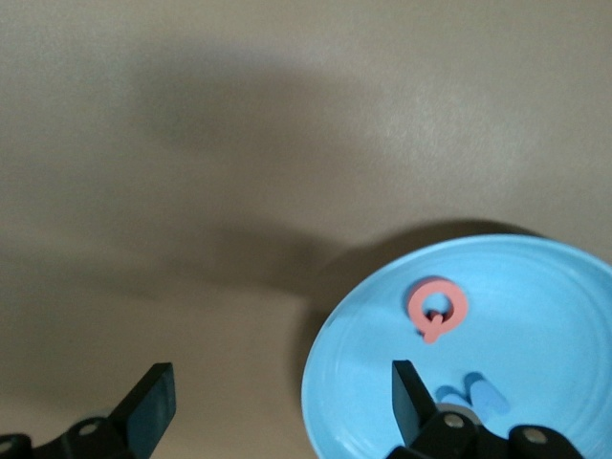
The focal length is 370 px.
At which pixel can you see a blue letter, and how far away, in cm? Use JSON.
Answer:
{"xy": [489, 397], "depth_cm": 22.0}

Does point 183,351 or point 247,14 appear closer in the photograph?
point 247,14

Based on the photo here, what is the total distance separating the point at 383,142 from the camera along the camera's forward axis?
0.192 meters

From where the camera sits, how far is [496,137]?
0.617ft

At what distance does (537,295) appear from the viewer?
8.06 inches

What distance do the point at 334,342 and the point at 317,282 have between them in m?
0.035

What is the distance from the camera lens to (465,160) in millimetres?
192

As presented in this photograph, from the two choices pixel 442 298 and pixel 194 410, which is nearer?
pixel 442 298

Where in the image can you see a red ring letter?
[438,308]

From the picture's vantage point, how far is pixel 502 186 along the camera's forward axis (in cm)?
19.5

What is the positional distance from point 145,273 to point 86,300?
0.044m

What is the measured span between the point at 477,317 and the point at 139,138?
21.3 cm

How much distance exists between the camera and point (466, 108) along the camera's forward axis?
0.185 meters

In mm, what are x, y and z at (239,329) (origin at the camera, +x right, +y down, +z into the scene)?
(-42, 60, 226)

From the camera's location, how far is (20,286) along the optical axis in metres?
0.224

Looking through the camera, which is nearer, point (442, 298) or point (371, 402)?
point (442, 298)

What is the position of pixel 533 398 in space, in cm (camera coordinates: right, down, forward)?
(13.8, 10.3, 22.5)

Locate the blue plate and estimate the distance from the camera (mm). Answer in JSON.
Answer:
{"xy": [535, 286], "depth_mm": 203}

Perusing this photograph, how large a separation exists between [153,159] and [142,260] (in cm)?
6.0

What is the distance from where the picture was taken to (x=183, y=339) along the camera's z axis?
23.0cm
